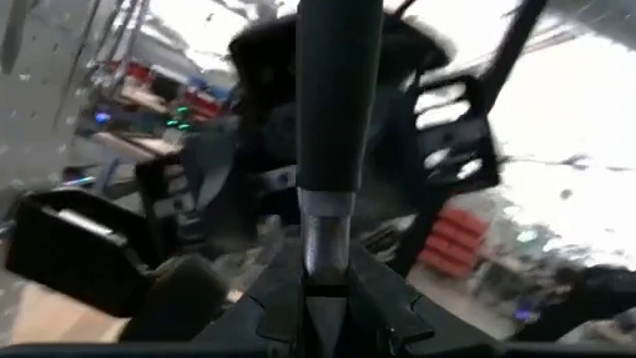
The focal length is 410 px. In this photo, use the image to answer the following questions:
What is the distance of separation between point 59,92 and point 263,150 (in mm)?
179

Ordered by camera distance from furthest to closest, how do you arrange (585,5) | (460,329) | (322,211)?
(585,5)
(322,211)
(460,329)

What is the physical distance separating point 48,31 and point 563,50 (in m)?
3.924

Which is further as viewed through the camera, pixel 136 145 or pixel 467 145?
pixel 136 145

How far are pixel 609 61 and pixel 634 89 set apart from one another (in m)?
0.311

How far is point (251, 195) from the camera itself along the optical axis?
8.11 inches

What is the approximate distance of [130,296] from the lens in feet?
0.938

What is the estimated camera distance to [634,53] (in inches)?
107.62

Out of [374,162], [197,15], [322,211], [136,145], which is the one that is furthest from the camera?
[197,15]

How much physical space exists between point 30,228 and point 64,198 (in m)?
0.042

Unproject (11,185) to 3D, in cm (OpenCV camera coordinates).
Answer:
(-21.2, 0.4, 26.3)

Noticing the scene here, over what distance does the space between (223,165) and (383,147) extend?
76 mm

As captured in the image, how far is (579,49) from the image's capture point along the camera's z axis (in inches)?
132.12

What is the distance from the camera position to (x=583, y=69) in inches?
134.90

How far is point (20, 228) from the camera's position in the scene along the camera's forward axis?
0.883 ft

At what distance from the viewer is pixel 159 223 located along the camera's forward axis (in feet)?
0.738

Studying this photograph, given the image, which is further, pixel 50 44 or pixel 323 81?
pixel 50 44

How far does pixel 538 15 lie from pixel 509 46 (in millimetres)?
72

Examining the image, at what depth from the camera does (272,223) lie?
213 mm

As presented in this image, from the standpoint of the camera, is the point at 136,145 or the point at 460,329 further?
the point at 136,145

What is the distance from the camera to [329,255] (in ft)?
0.284

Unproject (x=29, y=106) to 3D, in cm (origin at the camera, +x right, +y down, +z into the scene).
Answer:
(-19.3, -4.9, 25.7)

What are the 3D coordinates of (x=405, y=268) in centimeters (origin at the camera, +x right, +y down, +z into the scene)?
(16.2, 16.8, 76.2)
